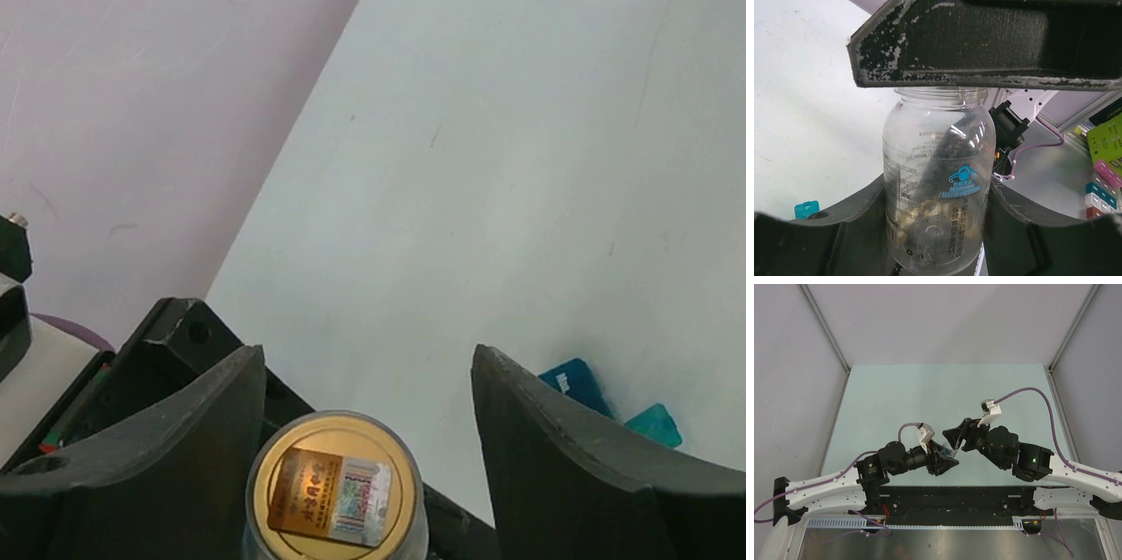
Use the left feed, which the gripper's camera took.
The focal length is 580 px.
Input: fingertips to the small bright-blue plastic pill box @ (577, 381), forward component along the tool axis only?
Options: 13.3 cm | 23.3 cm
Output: 13.3 cm
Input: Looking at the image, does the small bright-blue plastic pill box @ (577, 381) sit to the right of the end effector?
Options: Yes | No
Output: Yes
